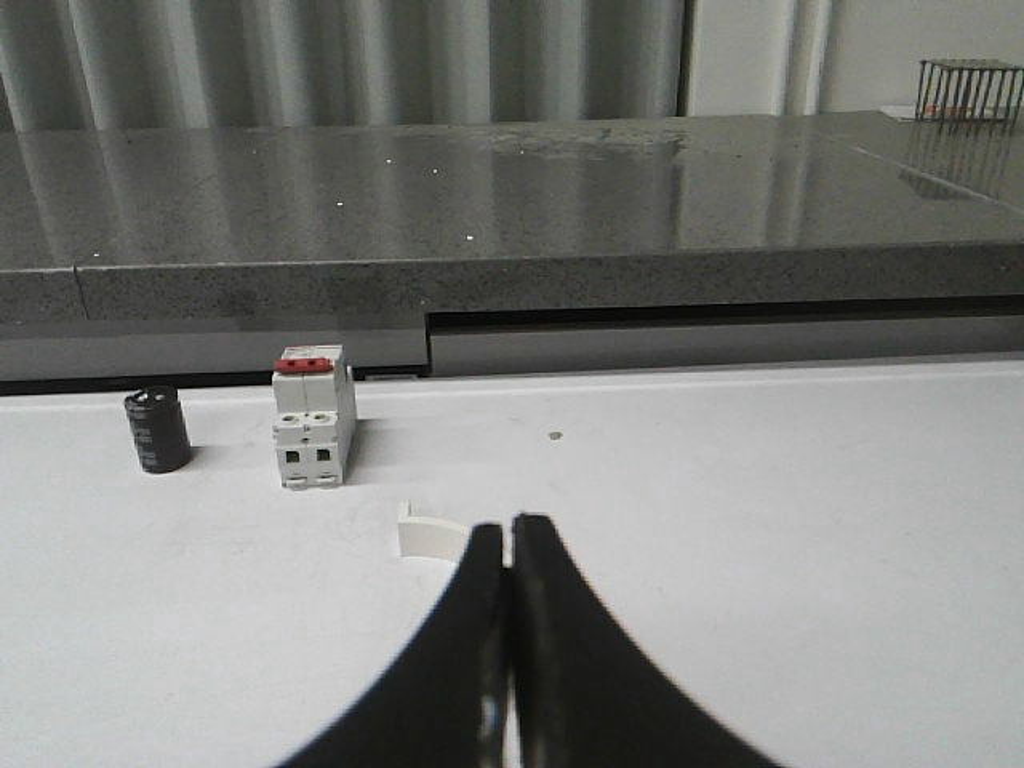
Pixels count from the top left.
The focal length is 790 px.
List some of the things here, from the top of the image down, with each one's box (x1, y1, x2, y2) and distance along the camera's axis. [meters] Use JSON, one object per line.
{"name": "black wire rack", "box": [915, 59, 1024, 130], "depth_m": 1.018}
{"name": "white plastic block", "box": [272, 346, 357, 490], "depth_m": 0.452}
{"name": "black cylinder", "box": [125, 386, 192, 474], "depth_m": 0.462}

